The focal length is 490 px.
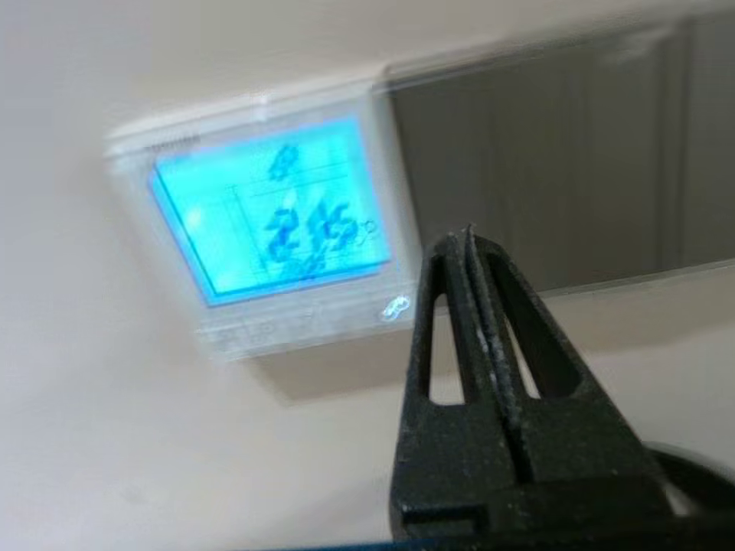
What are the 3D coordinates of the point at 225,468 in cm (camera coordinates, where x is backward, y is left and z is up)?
(-25.0, 7.1, -9.7)

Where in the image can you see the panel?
(266, 221)

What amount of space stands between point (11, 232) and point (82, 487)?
0.14 metres

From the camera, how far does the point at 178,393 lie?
22.5 cm

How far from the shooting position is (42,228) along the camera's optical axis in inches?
7.35

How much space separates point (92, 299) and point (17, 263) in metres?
0.03

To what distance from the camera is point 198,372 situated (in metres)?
0.22

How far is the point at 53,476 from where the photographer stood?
0.831 ft

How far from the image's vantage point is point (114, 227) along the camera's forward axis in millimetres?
186

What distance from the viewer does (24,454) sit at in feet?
0.81

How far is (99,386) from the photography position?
0.733 ft

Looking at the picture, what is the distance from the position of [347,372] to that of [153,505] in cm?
13.7

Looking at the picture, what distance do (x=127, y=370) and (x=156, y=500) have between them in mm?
88

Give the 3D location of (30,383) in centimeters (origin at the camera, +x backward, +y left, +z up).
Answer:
(-22.3, 14.7, -4.8)

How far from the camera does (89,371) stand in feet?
0.72
